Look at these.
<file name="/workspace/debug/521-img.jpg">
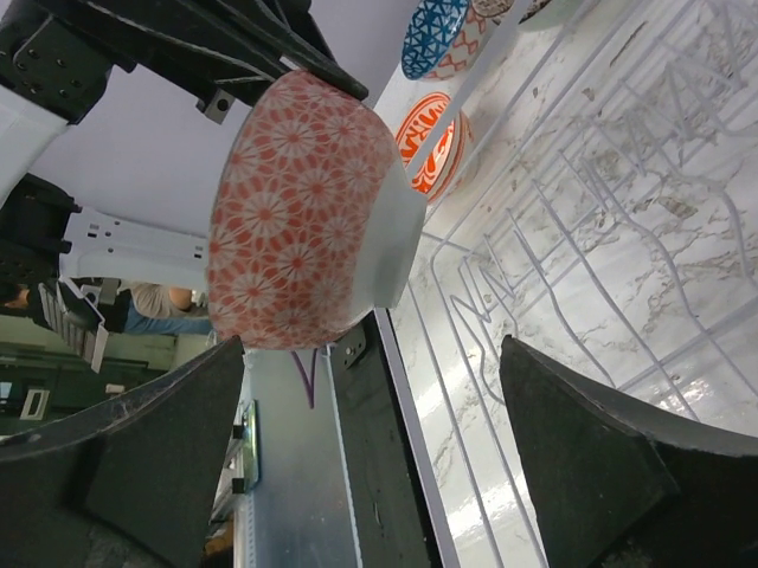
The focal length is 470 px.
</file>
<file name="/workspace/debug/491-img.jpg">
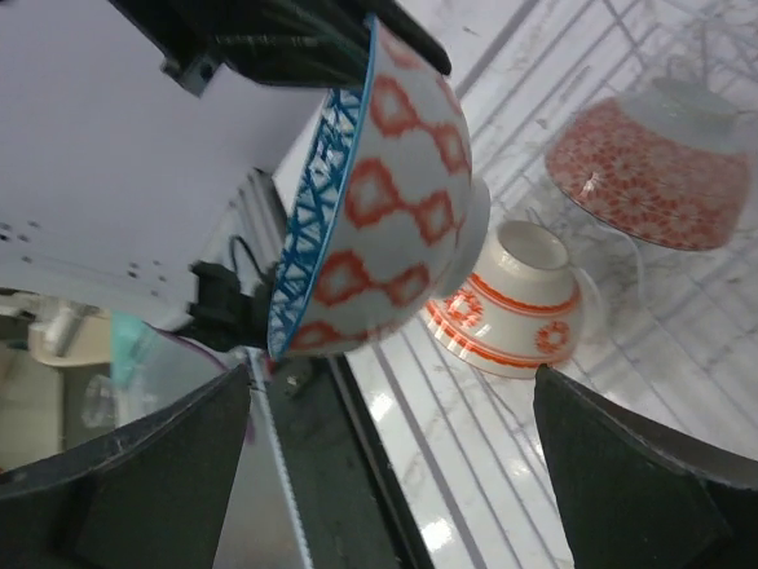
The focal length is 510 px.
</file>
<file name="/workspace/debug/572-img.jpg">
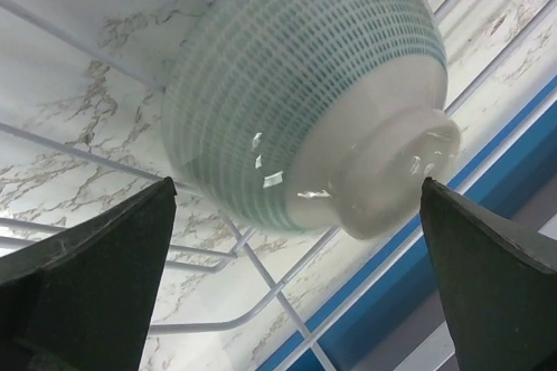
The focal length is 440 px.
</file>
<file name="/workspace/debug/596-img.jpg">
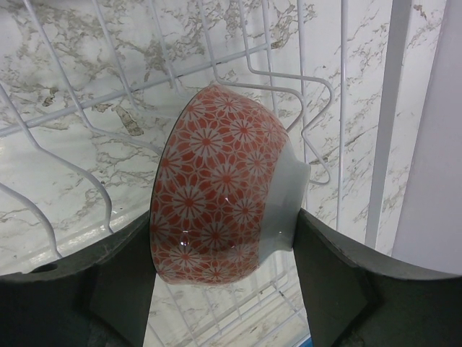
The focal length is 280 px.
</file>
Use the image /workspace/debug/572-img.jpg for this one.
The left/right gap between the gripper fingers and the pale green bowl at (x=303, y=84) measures 0.003 m right.
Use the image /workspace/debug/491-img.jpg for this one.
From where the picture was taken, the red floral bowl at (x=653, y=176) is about 0.248 m away.
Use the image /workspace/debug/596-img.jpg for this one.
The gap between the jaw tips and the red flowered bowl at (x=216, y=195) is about 0.039 m.
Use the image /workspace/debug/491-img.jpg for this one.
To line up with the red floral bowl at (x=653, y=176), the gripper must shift right.
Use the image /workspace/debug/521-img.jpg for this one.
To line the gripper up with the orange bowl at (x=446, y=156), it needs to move 0.065 m right.
